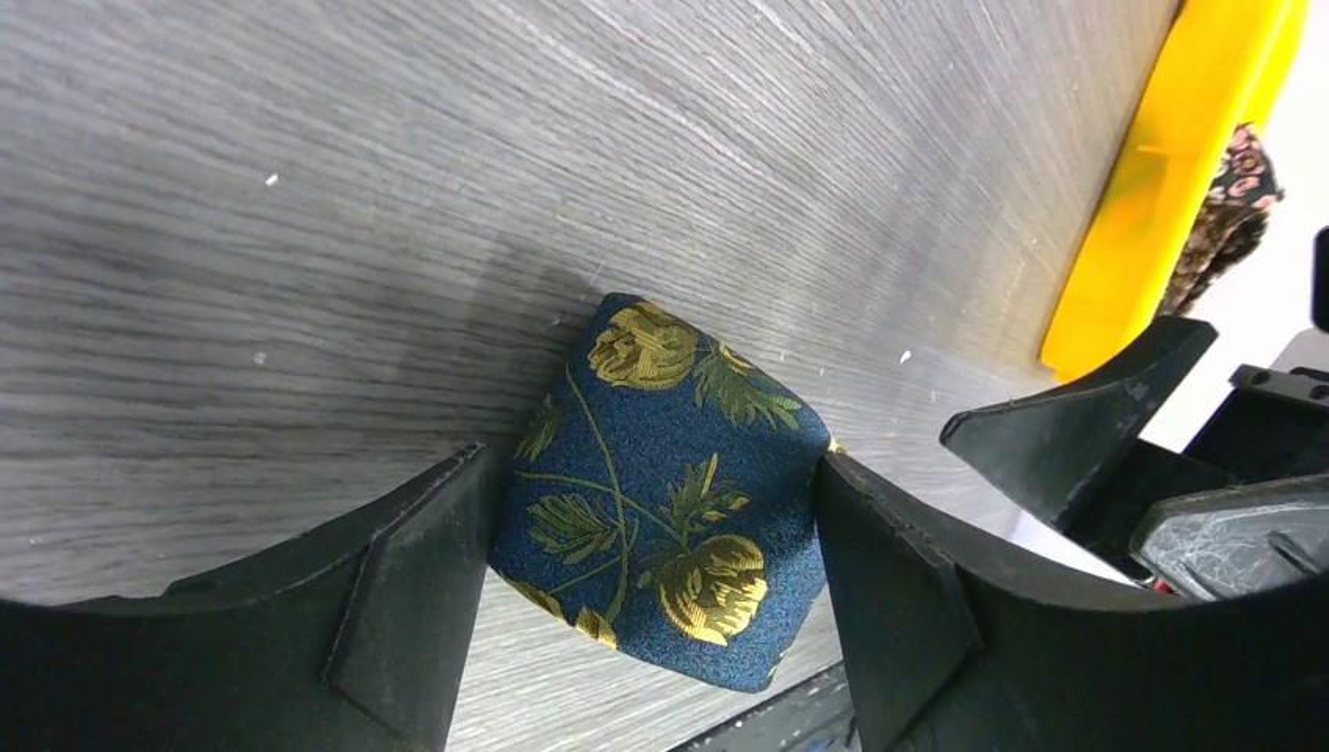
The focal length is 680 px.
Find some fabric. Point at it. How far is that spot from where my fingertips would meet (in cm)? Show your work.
Where the fingertips would meet: at (652, 461), depth ≈ 14.9 cm
Fabric: at (657, 536), depth ≈ 13.2 cm
Ahead = object depth - fingertip depth = 13.2 - 14.9 = -1.7 cm
Right of the fingertips ≈ 0.1 cm
Down from the fingertips ≈ 1.3 cm
Total distance = √(ahead² + right² + down²) = √((-1.7)² + 0.1² + 1.3²) = 2.1 cm
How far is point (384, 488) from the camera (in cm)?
14.3
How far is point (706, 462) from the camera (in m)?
0.14
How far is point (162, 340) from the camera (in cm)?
10.5
